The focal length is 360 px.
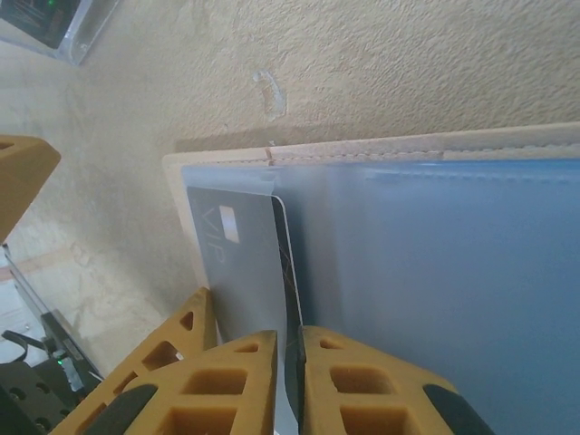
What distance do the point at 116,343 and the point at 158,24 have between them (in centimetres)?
23.9

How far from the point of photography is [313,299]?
102 millimetres

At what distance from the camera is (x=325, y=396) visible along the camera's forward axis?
61 millimetres

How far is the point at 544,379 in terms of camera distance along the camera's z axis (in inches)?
2.59

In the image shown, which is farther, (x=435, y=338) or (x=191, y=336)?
(x=191, y=336)

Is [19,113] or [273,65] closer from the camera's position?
[273,65]

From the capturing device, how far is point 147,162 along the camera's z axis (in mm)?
156

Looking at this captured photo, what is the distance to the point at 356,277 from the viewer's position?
8.8 cm

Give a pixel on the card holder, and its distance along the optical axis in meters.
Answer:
(435,273), 0.073 meters

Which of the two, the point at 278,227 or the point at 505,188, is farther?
the point at 278,227

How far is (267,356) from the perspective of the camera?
0.247ft

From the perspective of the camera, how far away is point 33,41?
0.16m

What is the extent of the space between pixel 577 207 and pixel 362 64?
0.156ft

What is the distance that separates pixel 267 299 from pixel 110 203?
0.435 ft

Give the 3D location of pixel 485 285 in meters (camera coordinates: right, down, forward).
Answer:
(0.037, 0.013, 0.067)

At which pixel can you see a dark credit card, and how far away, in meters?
(242, 273), 0.116 meters

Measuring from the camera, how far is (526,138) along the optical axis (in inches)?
2.36

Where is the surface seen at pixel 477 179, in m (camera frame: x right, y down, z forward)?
(0.034, -0.006, 0.064)

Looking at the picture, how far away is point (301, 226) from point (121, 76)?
11.1 centimetres
